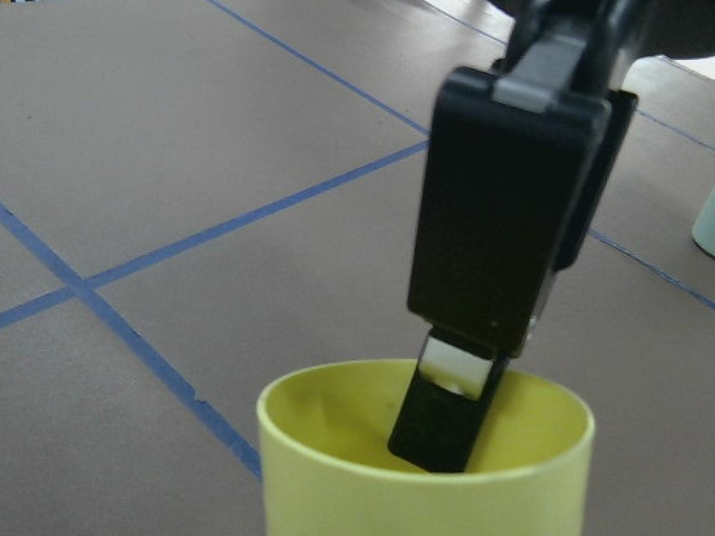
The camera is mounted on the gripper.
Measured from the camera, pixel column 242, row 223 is 0.443m away.
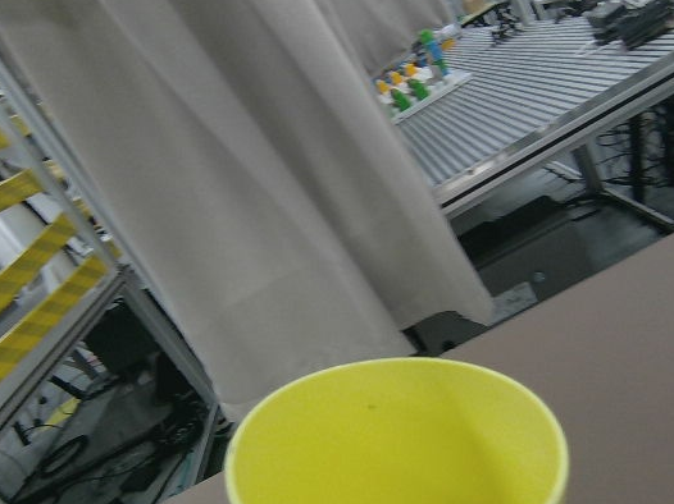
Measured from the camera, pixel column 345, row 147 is 0.718m away.
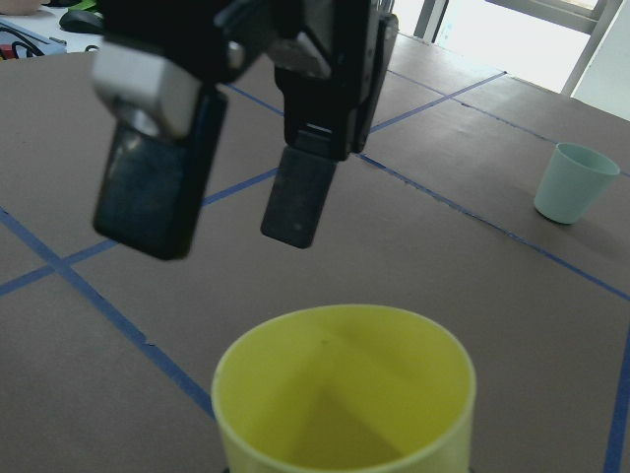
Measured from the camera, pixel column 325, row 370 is 0.166m away.
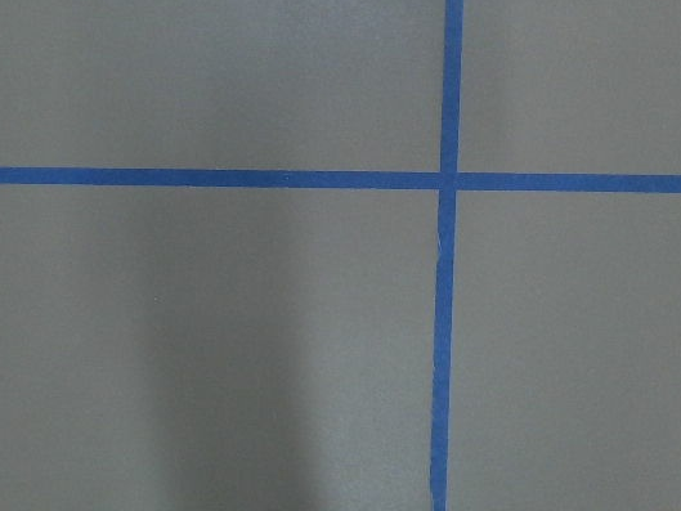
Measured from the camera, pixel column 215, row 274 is 0.354m away.
